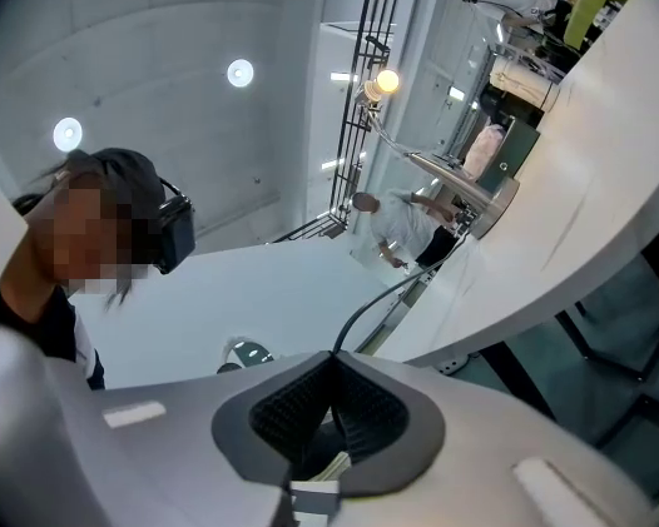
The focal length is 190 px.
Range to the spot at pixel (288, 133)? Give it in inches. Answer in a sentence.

The distance between the lens and the spot at pixel (288, 133) is 173.1in.

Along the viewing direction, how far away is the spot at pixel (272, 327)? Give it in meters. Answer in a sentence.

The z-distance from the camera to the spot at pixel (272, 327) is 1.839m.

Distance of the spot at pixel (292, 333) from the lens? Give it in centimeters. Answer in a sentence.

The camera sees the spot at pixel (292, 333) at a depth of 183.4cm.

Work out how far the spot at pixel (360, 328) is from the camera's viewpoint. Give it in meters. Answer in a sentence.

The spot at pixel (360, 328) appears at a camera distance of 1.962m.

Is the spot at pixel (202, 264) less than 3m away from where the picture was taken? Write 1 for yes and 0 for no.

1

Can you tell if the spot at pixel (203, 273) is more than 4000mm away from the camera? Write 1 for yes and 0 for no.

0

